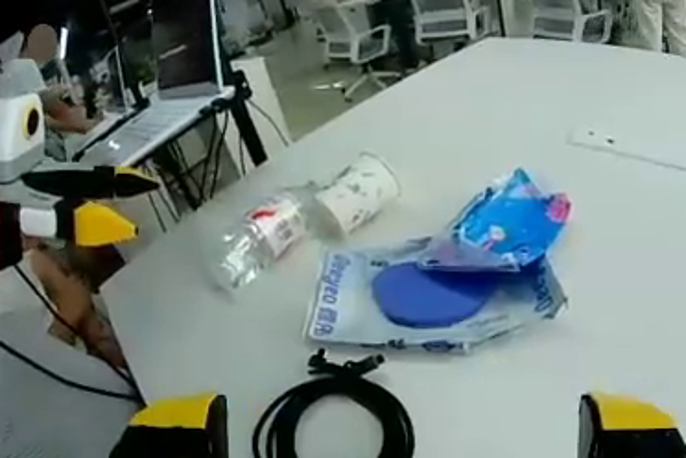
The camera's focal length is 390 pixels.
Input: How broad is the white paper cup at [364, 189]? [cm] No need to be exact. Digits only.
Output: 6
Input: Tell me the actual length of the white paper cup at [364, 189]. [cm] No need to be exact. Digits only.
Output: 9
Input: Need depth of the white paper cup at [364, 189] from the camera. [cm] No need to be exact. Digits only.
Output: 40
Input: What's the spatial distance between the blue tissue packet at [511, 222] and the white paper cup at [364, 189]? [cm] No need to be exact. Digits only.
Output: 16
